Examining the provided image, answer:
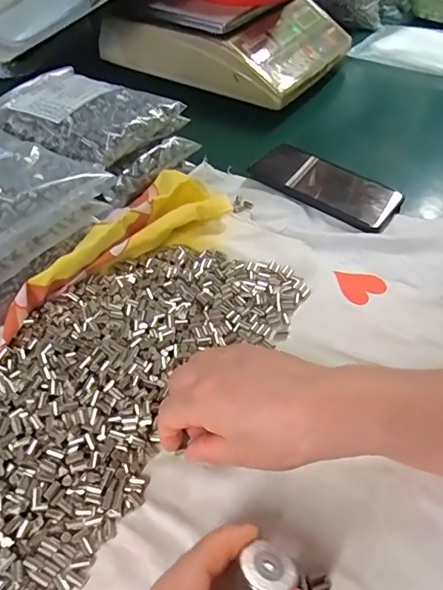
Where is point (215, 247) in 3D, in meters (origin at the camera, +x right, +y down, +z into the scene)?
(-0.005, -0.048, 0.458)

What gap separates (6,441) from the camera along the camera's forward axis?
0.302 m

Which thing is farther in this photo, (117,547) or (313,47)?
(313,47)

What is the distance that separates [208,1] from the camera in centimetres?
65.8

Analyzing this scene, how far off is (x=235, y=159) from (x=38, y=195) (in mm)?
400

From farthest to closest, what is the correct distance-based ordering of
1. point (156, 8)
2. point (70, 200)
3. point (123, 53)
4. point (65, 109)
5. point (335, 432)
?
point (123, 53) > point (156, 8) > point (65, 109) > point (70, 200) > point (335, 432)

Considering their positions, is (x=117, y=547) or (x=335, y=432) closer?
(x=335, y=432)

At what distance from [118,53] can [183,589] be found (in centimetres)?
72.0

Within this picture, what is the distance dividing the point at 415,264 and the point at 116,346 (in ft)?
0.947

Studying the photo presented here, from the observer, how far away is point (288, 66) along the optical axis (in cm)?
64.7

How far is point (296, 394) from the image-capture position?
259 millimetres

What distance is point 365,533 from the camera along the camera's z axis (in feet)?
0.935

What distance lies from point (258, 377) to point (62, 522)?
0.147 meters

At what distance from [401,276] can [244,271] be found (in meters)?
0.145

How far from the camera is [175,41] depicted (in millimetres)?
635

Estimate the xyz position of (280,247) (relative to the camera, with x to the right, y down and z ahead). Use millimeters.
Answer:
(58, -47, 455)

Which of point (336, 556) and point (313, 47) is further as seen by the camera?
point (313, 47)

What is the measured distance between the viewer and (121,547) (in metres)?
0.282

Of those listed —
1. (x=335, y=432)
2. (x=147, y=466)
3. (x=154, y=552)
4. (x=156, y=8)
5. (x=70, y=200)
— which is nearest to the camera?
(x=335, y=432)

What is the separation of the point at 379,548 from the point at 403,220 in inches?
12.72

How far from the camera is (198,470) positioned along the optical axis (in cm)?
31.1

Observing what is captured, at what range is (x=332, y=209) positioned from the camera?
0.489 meters

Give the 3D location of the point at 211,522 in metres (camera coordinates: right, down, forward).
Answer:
(-0.006, 0.139, 0.290)
